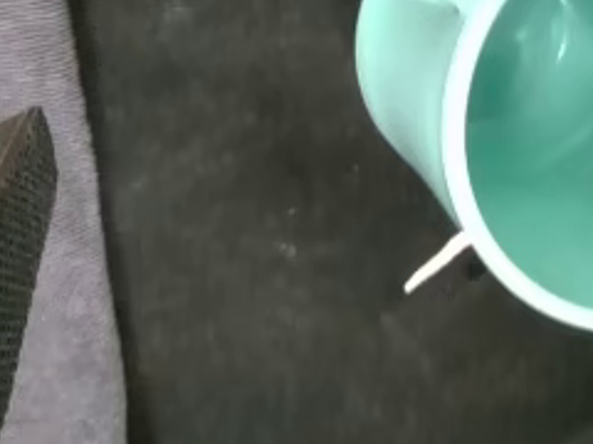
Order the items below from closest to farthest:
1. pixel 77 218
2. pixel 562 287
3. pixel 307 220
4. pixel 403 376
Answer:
pixel 562 287, pixel 77 218, pixel 307 220, pixel 403 376

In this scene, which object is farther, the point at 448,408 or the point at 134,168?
the point at 448,408

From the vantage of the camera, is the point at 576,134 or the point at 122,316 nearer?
the point at 576,134

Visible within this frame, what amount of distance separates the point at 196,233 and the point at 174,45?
2.08 inches

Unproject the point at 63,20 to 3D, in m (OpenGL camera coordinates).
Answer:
(-0.056, 0.048, -0.187)

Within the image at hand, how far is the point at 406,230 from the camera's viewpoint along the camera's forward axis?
233 mm

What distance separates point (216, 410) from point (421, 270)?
0.244 feet

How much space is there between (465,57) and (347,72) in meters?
0.096

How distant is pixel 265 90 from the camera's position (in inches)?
8.32

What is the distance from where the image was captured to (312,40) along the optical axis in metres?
0.208

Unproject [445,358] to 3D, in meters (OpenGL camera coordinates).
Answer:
(0.046, -0.042, -0.251)

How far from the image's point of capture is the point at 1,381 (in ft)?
0.329

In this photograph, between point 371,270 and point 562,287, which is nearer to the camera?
point 562,287

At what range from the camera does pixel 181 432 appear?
0.246 m

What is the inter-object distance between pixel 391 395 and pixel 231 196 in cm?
8.3

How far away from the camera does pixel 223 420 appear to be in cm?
24.7

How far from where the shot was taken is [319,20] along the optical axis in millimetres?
207

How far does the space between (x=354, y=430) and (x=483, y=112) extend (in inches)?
4.20

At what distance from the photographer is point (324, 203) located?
0.742 feet

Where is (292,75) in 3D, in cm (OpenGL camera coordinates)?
(-0.1, 3.9, -21.1)

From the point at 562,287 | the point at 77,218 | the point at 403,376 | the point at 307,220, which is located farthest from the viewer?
the point at 403,376

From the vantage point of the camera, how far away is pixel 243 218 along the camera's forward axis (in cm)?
22.4

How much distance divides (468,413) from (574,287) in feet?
0.413
